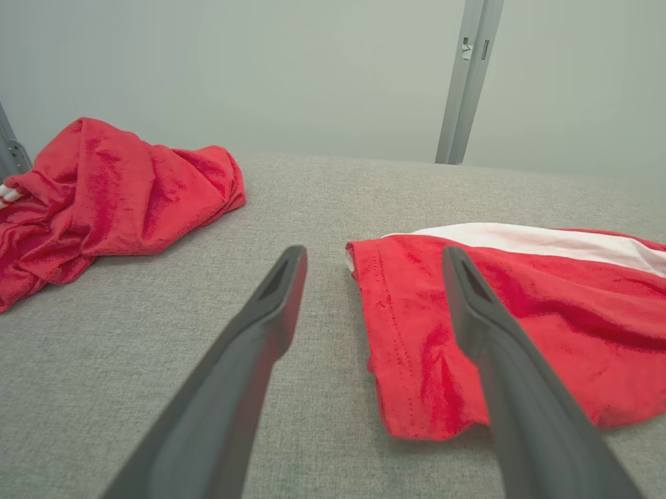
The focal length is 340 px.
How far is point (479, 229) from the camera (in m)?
0.27
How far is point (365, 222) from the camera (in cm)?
29.6
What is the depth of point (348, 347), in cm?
19.8
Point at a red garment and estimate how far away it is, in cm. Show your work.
Pixel: (118, 191)
Opposite edges: (45, 147), (89, 264)
Size in pixels = sqrt((89 - 45)^2 + (264 - 147)^2) = 125 px
True size: about 8.6 cm
Distance from the camera = focal length * true size / size in pixels = 340 * 8.6 / 125 = 23.4 cm
